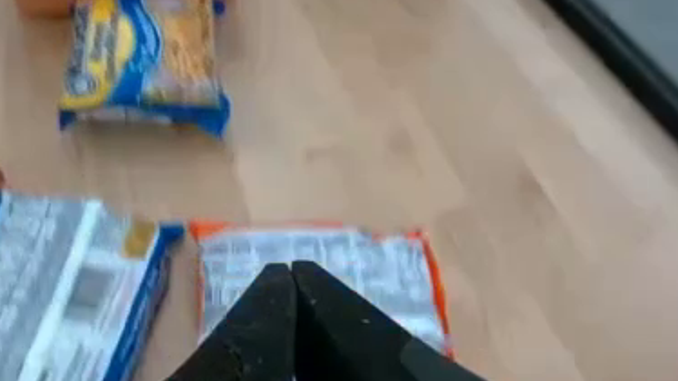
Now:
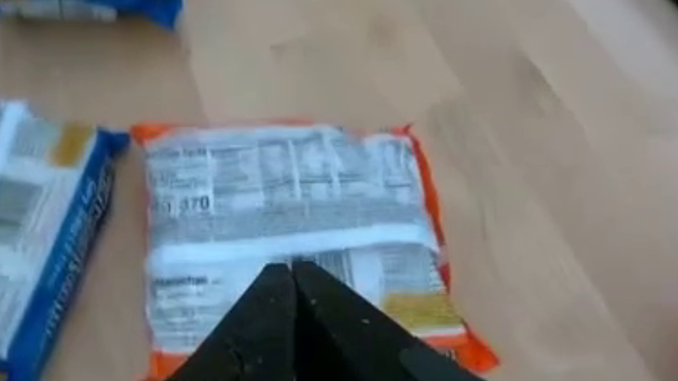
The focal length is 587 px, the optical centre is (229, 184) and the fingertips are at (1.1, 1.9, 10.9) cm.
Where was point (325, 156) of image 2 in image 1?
[350, 255]
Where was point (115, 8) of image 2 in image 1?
[171, 117]
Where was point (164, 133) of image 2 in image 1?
[215, 230]
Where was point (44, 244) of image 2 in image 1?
[117, 322]
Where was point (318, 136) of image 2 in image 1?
[344, 237]
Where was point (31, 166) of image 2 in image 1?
[107, 255]
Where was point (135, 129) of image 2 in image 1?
[191, 226]
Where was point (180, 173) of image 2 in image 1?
[229, 266]
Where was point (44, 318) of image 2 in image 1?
out of view
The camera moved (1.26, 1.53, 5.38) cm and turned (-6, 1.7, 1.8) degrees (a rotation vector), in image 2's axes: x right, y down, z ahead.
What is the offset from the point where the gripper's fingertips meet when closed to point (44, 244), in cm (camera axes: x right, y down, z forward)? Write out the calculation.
Match in image 1: (117, 322)
Lens distortion: small
Without the rotation = (117, 322) rotated by (6, -1.7, -1.8) degrees = (105, 263)
Disparity in x = 105 - 44 = 61 px
Pixels from centre = 105 - 229 = -124 px
Depth = (focal length * move right - pixels from centre * move ahead) / disparity = (587 * 1.26 - (-124) * 5.38) / 61 = (739.62 - (-667.12)) / 61 = 1406.74 / 61 = 23.1 cm
Right of the camera = (x - centre x) * depth / focal length = (44 - 229) * 23.1 / 587 = -7.3 cm
Down from the camera = (y - centre y) * depth / focal length = (244 - 184) * 23.1 / 587 = 2.4 cm
From the fingertips = (right, down, depth) - fingertips = (-7.3, 2.4, 23.1) - (1.1, 1.9, 10.9) = (-8.4, 0.5, 12.2) cm
Between the fingers? no
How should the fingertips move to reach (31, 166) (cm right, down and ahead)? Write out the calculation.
Match in image 1: (107, 255)
Lens distortion: small
Without the rotation = (107, 255) rotated by (6, -1.7, -1.8) degrees = (91, 198)
Disparity in x = 91 - 31 = 60 px
Pixels from centre = 91 - 229 = -138 px
Depth = (focal length * move right - pixels from centre * move ahead) / disparity = (587 * 1.26 - (-138) * 5.38) / 60 = (739.62 - (-742.44)) / 60 = 1482.06 / 60 = 24.7 cm
Right of the camera = (x - centre x) * depth / focal length = (31 - 229) * 24.7 / 587 = -8.3 cm
Down from the camera = (y - centre y) * depth / focal length = (166 - 184) * 24.7 / 587 = -0.8 cm
From the fingertips = (right, down, depth) - fingertips = (-8.3, -0.8, 24.7) - (1.1, 1.9, 10.9) = (-9.4, -2.7, 13.8) cm
Between the fingers? no
